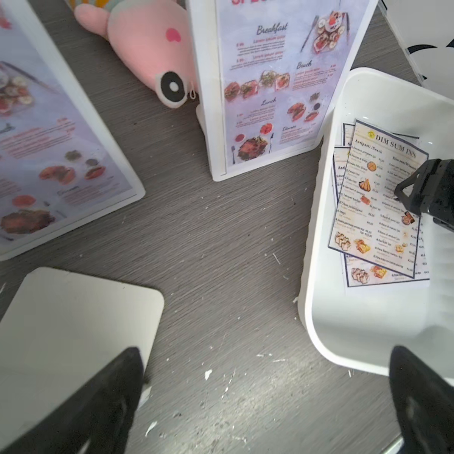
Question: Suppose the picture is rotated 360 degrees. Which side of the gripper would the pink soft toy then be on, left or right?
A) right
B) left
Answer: B) left

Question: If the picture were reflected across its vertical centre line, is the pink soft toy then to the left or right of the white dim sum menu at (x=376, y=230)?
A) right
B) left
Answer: A) right

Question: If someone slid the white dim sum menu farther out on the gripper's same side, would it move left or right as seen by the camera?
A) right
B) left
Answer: A) right

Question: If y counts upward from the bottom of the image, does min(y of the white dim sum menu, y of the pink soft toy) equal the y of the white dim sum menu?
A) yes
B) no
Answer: A) yes

